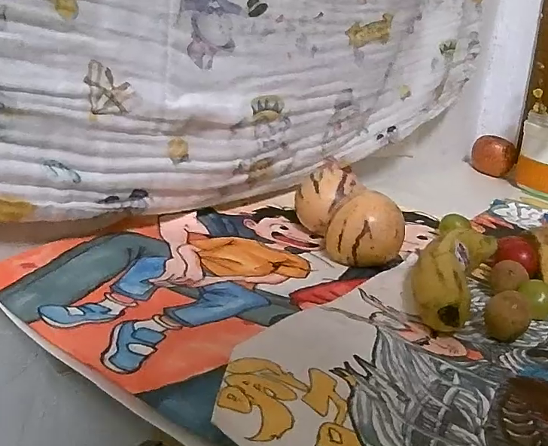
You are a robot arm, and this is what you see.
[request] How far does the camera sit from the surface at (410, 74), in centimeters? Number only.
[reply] 56.8
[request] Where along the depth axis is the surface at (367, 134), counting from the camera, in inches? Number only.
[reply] 21.1
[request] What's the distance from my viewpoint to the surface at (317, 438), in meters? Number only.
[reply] 0.181
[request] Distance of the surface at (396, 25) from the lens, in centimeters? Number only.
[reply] 49.3
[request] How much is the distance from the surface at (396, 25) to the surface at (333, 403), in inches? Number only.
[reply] 15.6
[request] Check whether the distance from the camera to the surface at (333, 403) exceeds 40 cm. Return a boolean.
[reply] false
